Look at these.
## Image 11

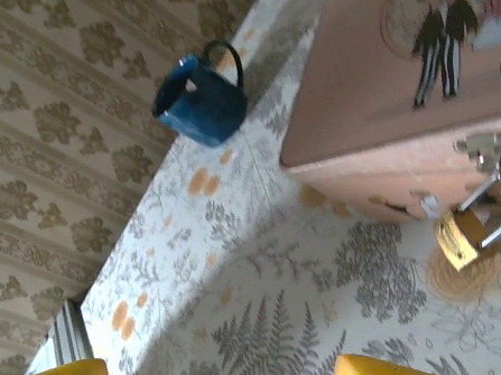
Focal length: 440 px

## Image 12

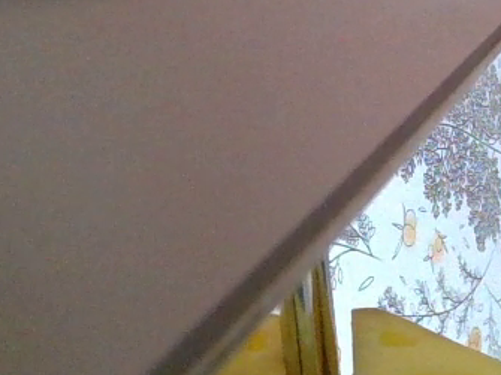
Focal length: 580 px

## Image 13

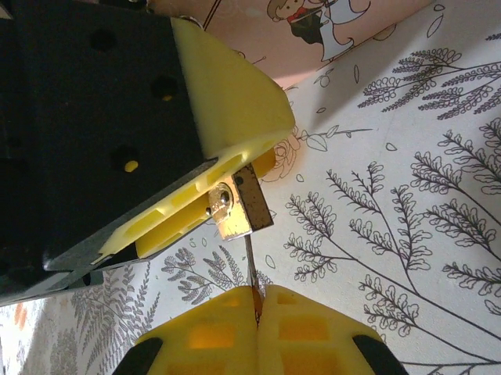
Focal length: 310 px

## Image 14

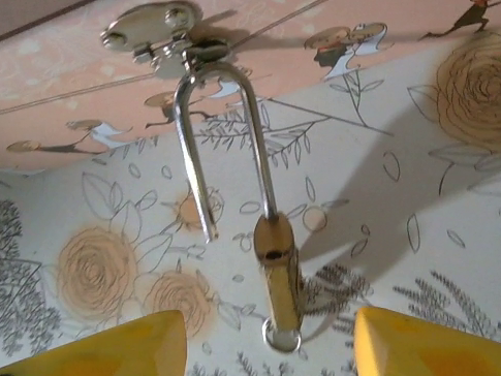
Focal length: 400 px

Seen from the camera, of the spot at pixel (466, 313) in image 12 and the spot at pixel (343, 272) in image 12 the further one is the spot at pixel (466, 313) in image 12.
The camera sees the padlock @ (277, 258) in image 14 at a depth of 12 centimetres.
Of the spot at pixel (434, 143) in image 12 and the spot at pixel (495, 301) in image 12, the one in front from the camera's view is the spot at pixel (434, 143) in image 12.
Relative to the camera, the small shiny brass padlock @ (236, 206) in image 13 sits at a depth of 9 centimetres.
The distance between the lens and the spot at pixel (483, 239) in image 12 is 30 centimetres.
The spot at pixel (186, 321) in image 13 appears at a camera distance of 7 centimetres.
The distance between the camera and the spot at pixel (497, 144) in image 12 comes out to 32 centimetres.
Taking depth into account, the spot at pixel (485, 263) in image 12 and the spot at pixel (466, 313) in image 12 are 4 centimetres apart.
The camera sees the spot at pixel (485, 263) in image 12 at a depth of 30 centimetres.
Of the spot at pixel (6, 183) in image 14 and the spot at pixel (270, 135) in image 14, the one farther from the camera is the spot at pixel (6, 183) in image 14.
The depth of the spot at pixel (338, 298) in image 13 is 10 centimetres.
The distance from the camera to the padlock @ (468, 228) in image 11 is 23 centimetres.
